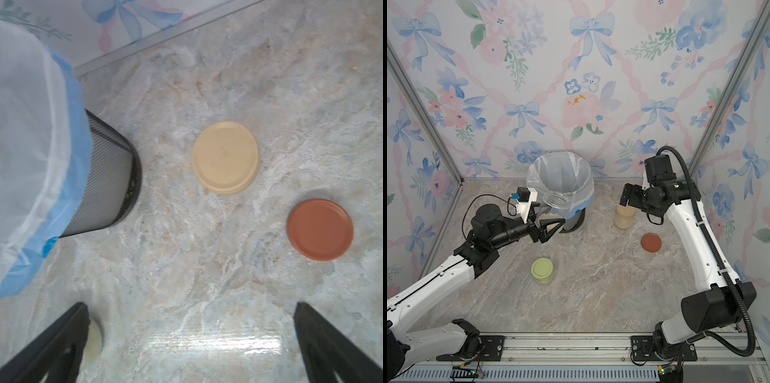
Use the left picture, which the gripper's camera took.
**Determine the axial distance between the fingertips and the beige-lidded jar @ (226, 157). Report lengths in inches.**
7.3 inches from the fingertips.

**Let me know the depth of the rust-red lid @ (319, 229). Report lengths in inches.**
About 12.1 inches.

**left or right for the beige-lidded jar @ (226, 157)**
Right, no doubt.

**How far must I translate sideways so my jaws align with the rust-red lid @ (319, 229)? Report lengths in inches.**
Something like 7.0 inches right.

